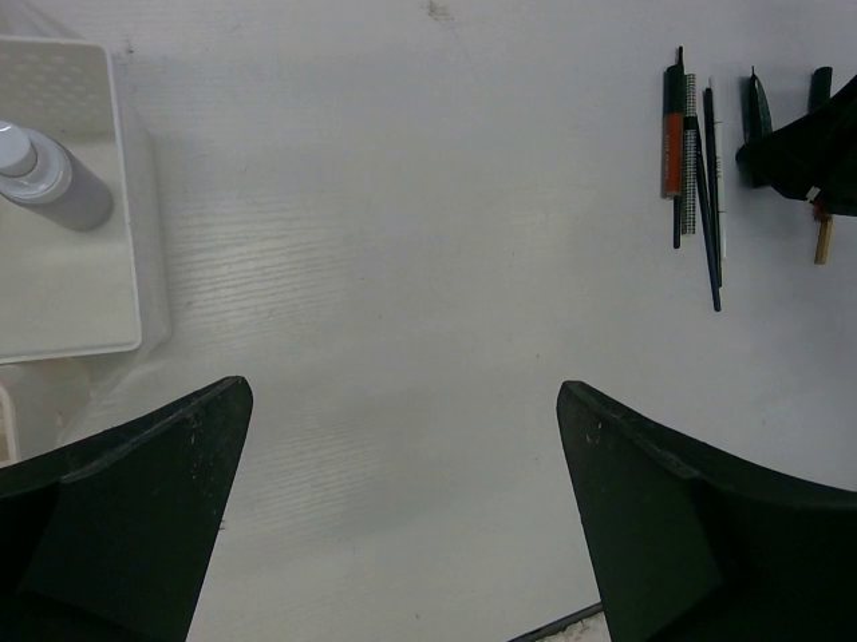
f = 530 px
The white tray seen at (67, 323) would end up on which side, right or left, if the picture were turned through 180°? Right
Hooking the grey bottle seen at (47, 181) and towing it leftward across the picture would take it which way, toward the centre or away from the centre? Away from the centre
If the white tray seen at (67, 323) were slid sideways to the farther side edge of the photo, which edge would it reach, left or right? Right
